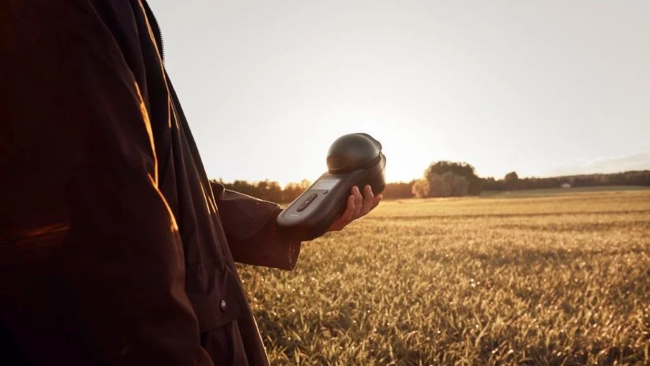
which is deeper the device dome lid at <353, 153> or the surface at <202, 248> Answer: device dome lid at <353, 153>
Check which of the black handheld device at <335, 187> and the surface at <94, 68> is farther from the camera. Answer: black handheld device at <335, 187>
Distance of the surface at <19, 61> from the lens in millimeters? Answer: 440
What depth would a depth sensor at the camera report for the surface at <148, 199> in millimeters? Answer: 449
